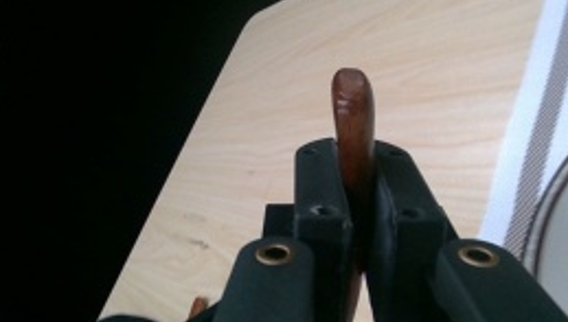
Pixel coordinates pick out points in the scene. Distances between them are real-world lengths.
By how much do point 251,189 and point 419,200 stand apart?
37.9 cm

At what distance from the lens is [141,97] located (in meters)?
1.233

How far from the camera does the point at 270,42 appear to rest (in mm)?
598

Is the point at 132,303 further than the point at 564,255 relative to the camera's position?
Yes

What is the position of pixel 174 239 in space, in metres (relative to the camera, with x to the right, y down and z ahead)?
(-0.122, 0.088, 0.540)

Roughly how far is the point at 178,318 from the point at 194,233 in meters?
0.093

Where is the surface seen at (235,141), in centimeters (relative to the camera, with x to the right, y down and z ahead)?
(-5.4, -2.3, 53.6)

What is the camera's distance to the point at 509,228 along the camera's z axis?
226mm

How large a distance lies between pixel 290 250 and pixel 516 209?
0.193 metres

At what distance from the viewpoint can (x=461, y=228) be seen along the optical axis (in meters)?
0.248

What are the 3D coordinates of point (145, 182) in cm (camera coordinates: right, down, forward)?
(-35.8, 5.6, 125.4)

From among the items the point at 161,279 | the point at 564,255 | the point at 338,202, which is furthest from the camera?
the point at 161,279

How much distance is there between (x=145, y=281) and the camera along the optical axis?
547 millimetres

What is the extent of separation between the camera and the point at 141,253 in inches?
23.50

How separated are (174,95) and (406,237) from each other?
1.258 meters

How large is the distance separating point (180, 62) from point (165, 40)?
0.069 m

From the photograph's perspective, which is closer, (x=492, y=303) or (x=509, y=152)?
(x=492, y=303)

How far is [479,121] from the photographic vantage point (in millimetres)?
272

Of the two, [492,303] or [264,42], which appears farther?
[264,42]

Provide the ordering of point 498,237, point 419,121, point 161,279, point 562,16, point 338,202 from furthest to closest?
point 161,279 → point 419,121 → point 562,16 → point 498,237 → point 338,202

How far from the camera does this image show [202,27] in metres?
1.306

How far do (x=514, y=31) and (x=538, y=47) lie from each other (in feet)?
0.080

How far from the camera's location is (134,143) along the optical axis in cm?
123.4
